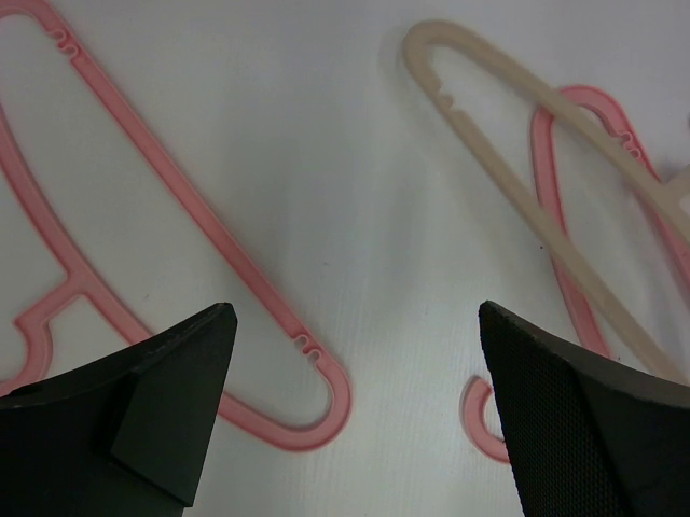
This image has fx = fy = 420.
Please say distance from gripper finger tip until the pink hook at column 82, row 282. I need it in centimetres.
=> Looks like 25.8 centimetres.
